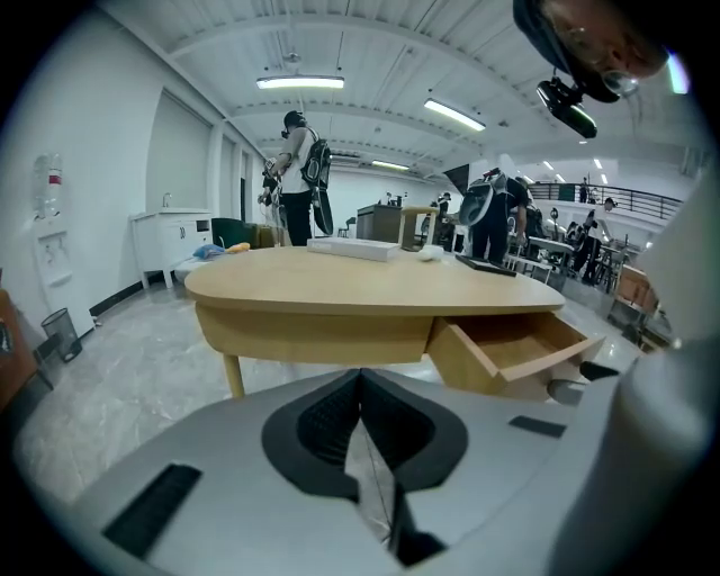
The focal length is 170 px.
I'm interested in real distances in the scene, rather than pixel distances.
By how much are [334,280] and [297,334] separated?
0.338ft

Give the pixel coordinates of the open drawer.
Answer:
(516, 349)

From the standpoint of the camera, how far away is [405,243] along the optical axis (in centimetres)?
169.0

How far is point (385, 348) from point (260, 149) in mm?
5746

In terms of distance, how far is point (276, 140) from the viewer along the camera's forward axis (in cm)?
346.5

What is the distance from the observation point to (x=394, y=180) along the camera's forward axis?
17.074 feet

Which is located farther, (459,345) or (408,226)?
(408,226)

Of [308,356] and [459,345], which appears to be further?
[308,356]

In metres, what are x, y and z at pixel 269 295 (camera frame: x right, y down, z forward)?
(-0.115, 0.011, 0.204)

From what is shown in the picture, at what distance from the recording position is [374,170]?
496.5 cm

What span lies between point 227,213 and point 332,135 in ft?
10.663

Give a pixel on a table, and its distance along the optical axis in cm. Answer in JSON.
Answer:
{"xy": [360, 281], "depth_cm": 27.8}

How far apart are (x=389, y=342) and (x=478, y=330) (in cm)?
23.4

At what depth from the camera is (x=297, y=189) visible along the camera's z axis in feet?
4.174

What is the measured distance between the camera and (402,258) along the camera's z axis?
519mm

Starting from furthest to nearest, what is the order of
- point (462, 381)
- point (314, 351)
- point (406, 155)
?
point (406, 155), point (314, 351), point (462, 381)

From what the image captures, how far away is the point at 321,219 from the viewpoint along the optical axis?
1.418m

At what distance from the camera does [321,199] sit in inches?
54.30

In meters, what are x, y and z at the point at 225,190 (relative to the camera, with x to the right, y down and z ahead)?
(-3.040, -2.195, 2.975)
